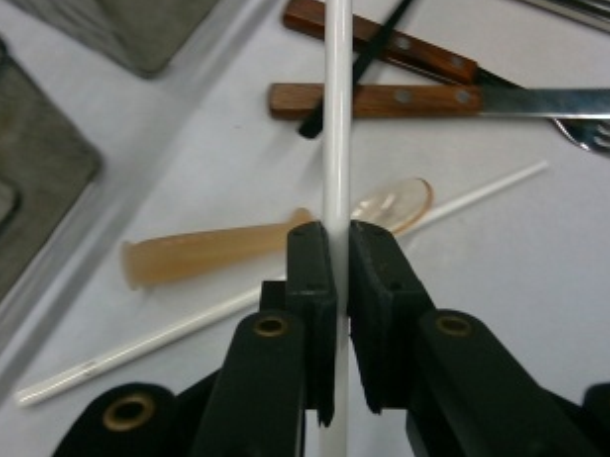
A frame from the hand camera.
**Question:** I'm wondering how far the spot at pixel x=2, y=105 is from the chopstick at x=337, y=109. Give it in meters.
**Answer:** approximately 0.107 meters

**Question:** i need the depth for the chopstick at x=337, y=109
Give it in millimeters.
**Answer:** approximately 89 millimeters

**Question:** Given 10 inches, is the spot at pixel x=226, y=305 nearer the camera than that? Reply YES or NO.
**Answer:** YES

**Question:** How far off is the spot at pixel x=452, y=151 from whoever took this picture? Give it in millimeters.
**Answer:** approximately 202 millimeters

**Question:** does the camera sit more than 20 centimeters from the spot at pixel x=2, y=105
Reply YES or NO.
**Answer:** NO

